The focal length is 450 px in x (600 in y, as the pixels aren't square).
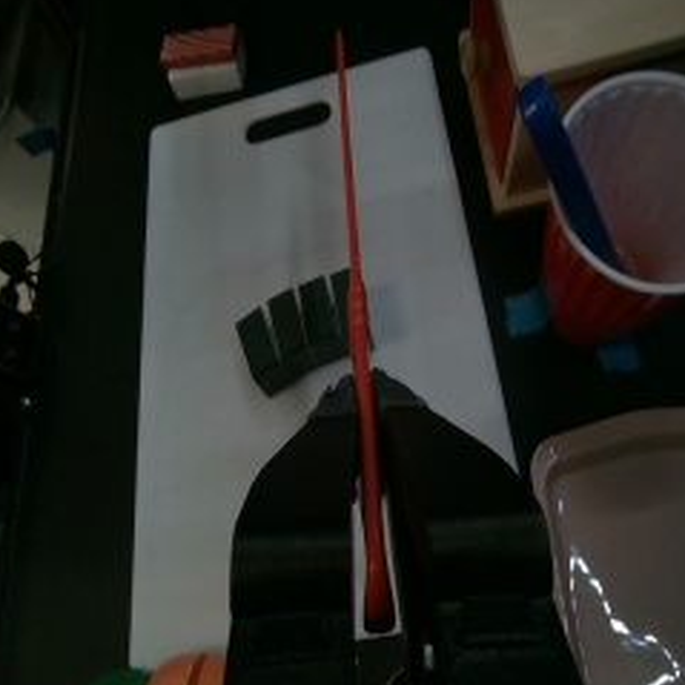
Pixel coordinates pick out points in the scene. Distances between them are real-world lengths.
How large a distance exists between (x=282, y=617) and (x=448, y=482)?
0.035 m

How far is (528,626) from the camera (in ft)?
0.230

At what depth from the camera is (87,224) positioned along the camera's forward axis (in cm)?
44.2

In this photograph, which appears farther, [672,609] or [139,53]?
[139,53]

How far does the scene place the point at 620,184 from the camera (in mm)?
288

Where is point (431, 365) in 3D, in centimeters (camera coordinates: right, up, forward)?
(6.7, -1.3, 33.8)

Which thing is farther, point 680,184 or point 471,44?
point 471,44

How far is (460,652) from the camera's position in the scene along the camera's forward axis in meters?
0.069

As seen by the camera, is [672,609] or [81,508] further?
[81,508]

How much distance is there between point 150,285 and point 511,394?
314 millimetres

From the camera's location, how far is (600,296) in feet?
0.793

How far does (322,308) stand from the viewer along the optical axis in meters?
0.322

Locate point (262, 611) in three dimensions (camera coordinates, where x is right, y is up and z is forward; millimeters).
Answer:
(-13, -32, 71)

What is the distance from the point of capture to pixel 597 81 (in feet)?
0.881

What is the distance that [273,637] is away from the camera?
70mm

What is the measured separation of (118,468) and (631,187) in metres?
0.399

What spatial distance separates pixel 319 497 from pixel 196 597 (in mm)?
274

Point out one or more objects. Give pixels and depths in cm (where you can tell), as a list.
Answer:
- knife (356, 296)
- roll (310, 336): 31.8 cm
